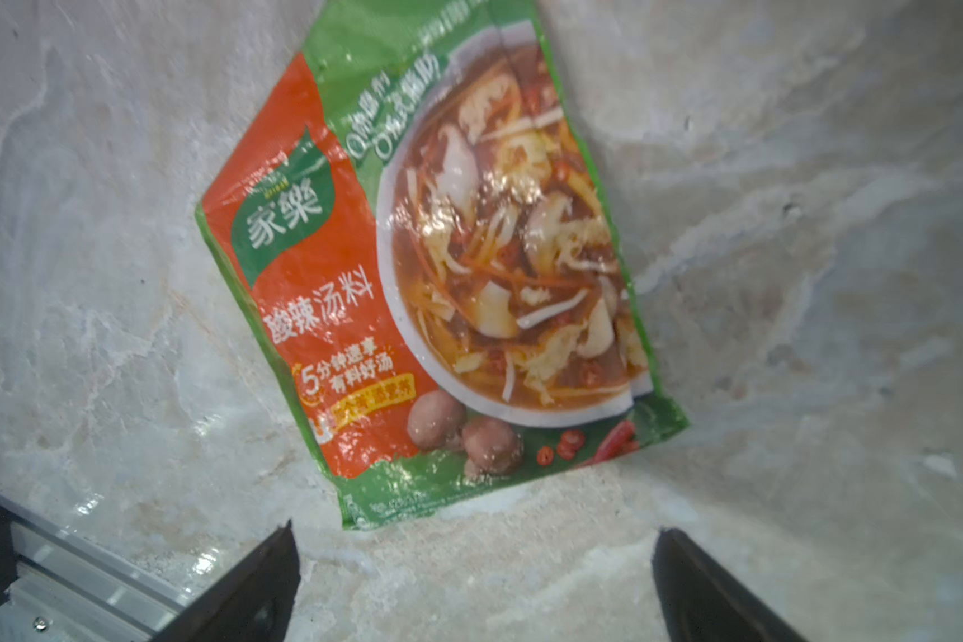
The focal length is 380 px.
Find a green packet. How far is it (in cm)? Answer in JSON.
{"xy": [407, 229], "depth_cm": 10.6}
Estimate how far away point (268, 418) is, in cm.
15.6
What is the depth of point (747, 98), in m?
0.09
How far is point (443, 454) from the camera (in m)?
0.12
